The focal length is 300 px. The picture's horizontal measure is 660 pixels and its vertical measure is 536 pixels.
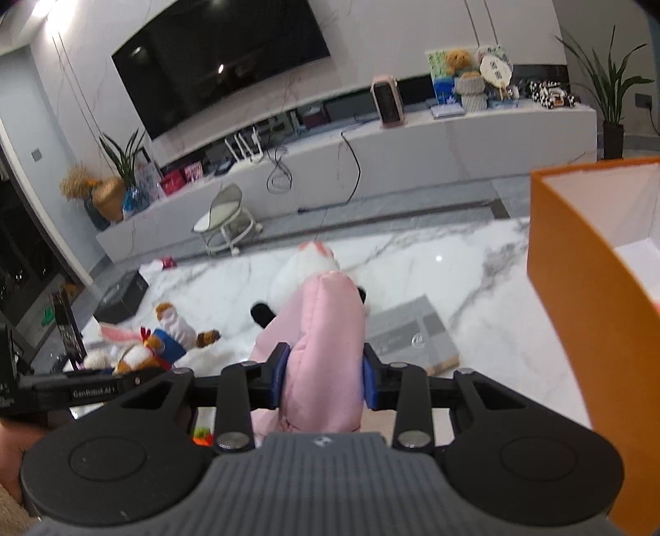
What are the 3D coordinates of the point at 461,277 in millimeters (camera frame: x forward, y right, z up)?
(314, 149, 1)

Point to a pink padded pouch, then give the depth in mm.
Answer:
(322, 351), 111 mm

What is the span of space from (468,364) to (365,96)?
149.3 centimetres

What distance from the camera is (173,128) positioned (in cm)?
152.0

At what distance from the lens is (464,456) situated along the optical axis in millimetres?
49

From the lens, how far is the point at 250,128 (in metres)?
1.55

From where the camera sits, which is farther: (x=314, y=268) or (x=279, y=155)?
(x=279, y=155)

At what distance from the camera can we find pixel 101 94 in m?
1.45

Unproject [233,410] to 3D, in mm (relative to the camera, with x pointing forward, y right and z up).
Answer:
(68, -22, -32)

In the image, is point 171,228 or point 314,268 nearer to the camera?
point 314,268

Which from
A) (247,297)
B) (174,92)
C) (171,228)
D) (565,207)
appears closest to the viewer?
(565,207)

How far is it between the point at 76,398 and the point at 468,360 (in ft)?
1.06

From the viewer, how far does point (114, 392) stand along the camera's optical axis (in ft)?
0.63

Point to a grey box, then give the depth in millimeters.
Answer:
(413, 338), 259 millimeters

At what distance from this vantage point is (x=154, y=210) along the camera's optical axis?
1.76 metres

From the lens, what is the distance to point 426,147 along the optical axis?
47.15 inches

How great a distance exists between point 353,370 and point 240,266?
1.370ft

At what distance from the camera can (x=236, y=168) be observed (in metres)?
1.52

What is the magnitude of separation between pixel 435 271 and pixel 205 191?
155.9 centimetres

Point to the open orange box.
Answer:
[586, 297]
